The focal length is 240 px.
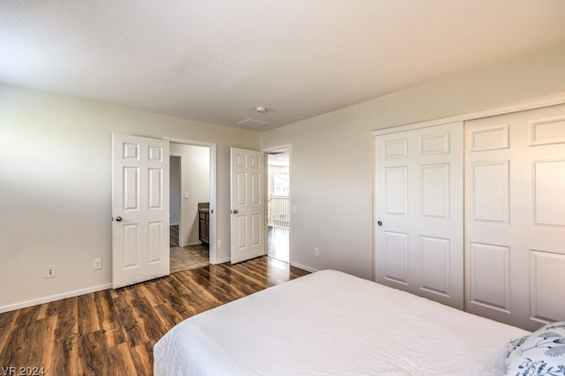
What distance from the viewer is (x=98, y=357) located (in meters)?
1.81

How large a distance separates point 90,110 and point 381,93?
3500 millimetres

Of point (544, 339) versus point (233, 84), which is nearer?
point (544, 339)

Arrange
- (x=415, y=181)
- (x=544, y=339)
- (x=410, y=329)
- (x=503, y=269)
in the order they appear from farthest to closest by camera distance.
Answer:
(x=415, y=181)
(x=503, y=269)
(x=410, y=329)
(x=544, y=339)

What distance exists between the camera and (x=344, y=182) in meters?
3.23

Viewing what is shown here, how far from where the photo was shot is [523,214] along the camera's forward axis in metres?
1.99

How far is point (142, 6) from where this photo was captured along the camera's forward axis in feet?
4.66

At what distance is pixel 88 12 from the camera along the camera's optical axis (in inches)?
57.8

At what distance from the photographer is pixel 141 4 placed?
1.40 metres

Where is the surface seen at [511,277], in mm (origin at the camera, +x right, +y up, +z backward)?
(1975, -774, -2044)

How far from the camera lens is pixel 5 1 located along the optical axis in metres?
1.39

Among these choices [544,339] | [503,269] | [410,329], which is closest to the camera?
[544,339]

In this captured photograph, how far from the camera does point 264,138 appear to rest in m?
4.56

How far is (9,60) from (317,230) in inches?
143

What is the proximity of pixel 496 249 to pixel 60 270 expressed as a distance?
455cm

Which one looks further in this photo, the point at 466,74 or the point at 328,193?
the point at 328,193

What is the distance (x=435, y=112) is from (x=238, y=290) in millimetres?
2993

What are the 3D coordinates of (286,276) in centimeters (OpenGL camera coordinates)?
(6, -129, -351)

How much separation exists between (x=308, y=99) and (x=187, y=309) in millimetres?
2727

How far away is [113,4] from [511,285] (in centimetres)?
357

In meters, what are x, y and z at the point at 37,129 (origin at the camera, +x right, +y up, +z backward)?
(-2.70, 0.65, -2.67)

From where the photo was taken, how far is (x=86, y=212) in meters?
2.96
